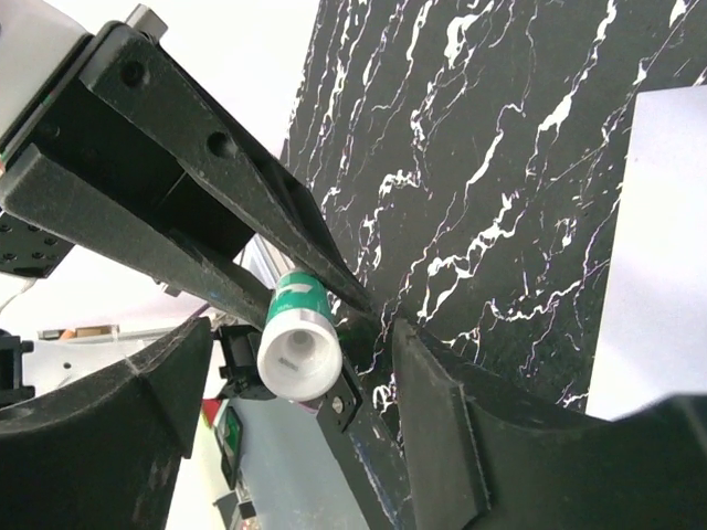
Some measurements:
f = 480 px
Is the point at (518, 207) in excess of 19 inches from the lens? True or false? false
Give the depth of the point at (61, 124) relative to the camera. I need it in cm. It's 14.6 centimeters away.
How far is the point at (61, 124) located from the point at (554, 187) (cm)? Looks like 29.6 centimeters.
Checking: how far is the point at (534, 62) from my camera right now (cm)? The depth is 34.2 centimeters.
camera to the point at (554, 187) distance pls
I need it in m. Around 0.334 meters.
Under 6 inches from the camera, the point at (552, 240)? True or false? false
